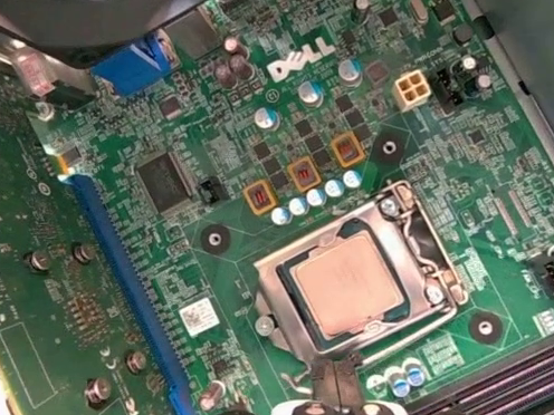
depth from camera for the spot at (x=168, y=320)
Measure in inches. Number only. 6.9
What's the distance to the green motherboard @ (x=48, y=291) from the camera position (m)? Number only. 0.132
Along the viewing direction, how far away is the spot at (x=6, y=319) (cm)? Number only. 11.5
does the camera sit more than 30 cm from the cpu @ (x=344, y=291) No.
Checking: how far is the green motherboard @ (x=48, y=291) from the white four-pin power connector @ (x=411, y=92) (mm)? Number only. 132
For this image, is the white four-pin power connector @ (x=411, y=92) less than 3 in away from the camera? No.
